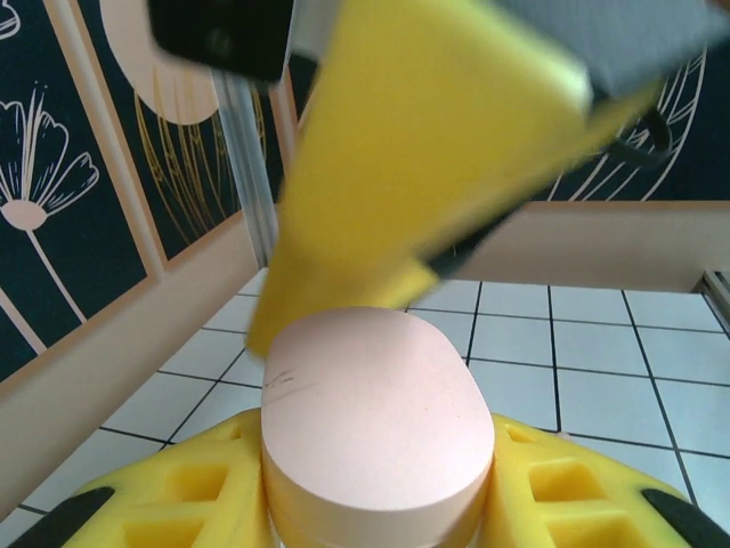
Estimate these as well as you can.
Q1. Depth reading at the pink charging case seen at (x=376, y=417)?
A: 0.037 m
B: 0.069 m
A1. B

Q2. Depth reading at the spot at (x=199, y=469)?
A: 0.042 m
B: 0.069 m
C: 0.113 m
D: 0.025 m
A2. B

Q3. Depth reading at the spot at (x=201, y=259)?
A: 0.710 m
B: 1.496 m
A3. A

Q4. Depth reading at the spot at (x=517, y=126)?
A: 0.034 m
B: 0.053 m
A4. B

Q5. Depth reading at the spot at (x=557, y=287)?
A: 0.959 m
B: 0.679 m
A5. B

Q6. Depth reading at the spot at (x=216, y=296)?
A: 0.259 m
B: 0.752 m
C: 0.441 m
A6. B

